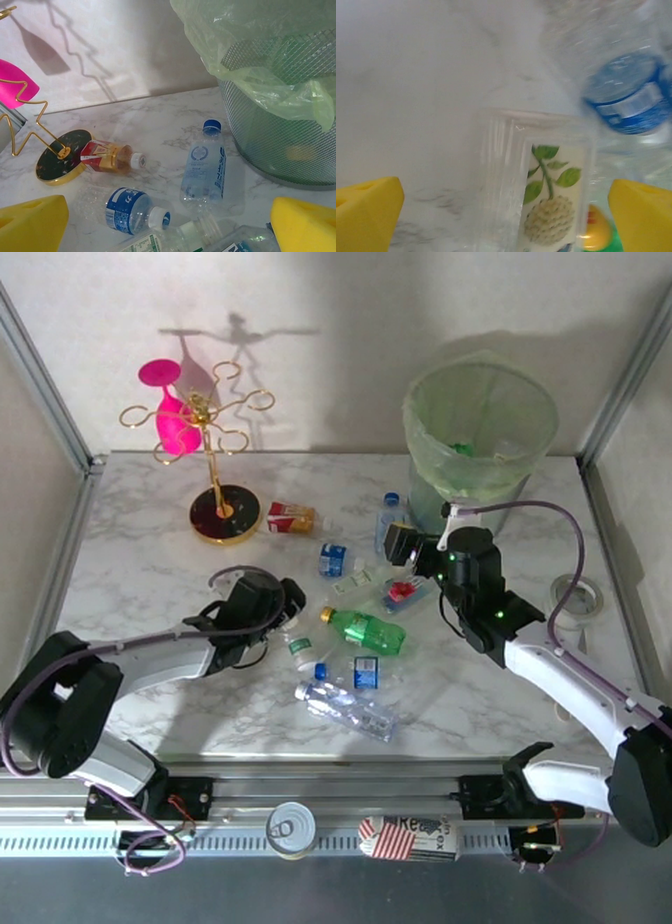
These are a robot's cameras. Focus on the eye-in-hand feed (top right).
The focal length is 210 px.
1. How long would a straight line from the blue-label bottle at pixel (x=630, y=99) to the point at (x=621, y=217) be? In inches, please. Digits only.
4.0
2. I want the one farther from the camera, the point at (x=399, y=9) or the blue-label bottle at pixel (x=630, y=99).
blue-label bottle at pixel (x=630, y=99)
3. Along the camera's optical axis, how much farther is the point at (x=446, y=10) than the point at (x=386, y=233)? In inches, please. Digits only.
1.9
4. Could you check if the point at (x=650, y=81) is closer to the camera than 3in?
No
5. Please determine how far apart the point at (x=650, y=81) and the point at (x=414, y=72) are. In inches, please. Digits only.
6.5
6. Can you tell if the point at (x=655, y=64) is closer to the camera than the point at (x=414, y=72)?
No
7. How far away from the viewer does the point at (x=621, y=217) sit? In inches, please. Digits only.
3.4
8. How far off is the point at (x=655, y=64) from the point at (x=446, y=10)? In inches, please. Digits only.
6.2
